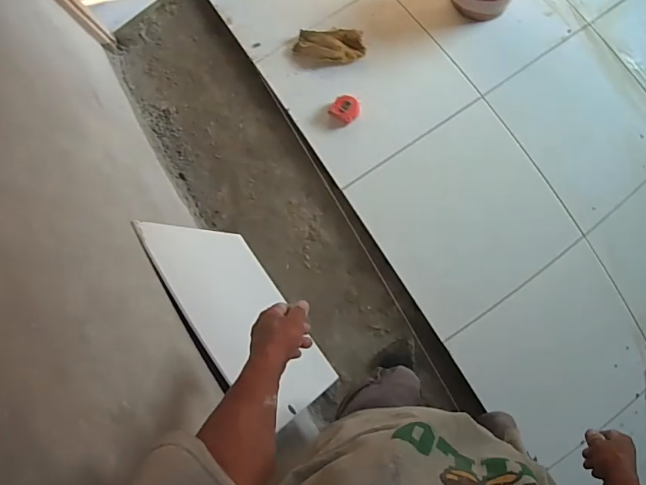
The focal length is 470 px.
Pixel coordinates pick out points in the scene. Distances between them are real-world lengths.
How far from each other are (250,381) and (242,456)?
0.106 metres

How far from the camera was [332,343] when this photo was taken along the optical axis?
1321 mm

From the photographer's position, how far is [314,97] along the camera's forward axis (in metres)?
1.359

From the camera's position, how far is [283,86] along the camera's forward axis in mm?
1392

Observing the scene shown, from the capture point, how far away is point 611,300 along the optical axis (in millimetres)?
1149

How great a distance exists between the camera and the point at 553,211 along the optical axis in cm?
120.1

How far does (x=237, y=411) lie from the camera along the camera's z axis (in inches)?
18.11

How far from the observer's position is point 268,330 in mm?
590

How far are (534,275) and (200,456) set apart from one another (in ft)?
3.607

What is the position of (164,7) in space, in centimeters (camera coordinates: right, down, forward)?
(-60.3, -88.0, 155.7)

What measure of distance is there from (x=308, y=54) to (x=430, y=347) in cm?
93.6

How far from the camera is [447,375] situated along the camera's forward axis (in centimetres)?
120.7

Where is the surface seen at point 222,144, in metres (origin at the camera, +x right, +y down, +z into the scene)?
(-0.316, -0.304, 1.440)

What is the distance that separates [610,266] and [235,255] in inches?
42.06

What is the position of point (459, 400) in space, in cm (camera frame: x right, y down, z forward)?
(37.0, 43.2, 119.7)

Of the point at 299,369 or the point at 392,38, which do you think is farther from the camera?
the point at 392,38

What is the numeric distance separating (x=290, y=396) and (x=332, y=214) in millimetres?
555

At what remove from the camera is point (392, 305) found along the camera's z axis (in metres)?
1.267

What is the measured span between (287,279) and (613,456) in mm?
1007
